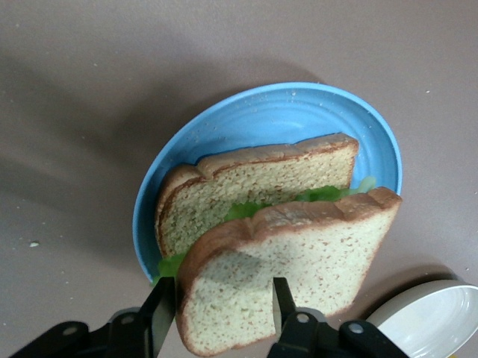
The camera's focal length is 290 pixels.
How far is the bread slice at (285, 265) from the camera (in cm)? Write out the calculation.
Physical span ≈ 13.9 cm
Opposite edges: (178, 304), (387, 230)
Span in the image = √((387 − 178)² + (304 − 230)²) = 222 px
Depth = focal length × physical span ÷ span in the image = 290 × 13.9 ÷ 222 = 18.2 cm
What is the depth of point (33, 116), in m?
0.16
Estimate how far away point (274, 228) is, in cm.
15.8
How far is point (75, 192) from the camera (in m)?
0.18
